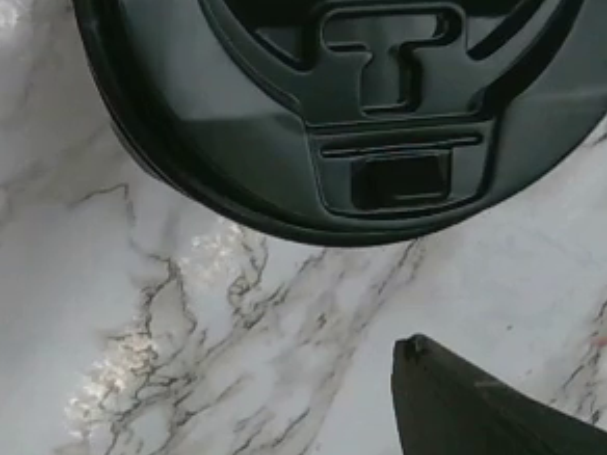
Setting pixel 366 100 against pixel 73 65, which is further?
pixel 73 65

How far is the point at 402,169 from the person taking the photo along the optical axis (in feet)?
0.395

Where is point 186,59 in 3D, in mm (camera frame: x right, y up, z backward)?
(-16, 23, -109)

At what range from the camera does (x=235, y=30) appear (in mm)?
112

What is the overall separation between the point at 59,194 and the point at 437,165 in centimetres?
13.8

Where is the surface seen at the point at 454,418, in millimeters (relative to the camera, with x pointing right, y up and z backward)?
(21, -27, -119)

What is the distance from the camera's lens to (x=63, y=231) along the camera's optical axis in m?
0.230

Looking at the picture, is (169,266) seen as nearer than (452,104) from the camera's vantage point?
No

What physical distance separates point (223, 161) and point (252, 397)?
0.161 meters

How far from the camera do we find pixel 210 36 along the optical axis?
0.360 feet

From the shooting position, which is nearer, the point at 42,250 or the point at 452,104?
the point at 452,104

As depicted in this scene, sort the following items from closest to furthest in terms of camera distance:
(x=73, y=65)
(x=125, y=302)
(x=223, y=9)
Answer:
(x=223, y=9) < (x=73, y=65) < (x=125, y=302)

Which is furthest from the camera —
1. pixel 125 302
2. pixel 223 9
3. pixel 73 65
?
pixel 125 302

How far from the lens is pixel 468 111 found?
0.122 meters

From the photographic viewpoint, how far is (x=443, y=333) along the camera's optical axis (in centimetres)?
27.3

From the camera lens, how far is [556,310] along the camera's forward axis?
28.2cm

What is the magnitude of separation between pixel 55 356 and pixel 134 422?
3.4cm

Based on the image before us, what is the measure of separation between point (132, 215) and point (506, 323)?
12.9 cm

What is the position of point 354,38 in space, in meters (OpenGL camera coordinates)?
(0.007, 0.027, -0.119)

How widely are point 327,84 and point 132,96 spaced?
1.09 inches

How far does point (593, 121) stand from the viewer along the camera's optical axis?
12.5 centimetres

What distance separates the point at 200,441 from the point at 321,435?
4.1 centimetres

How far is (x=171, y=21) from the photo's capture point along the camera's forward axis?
0.354 feet
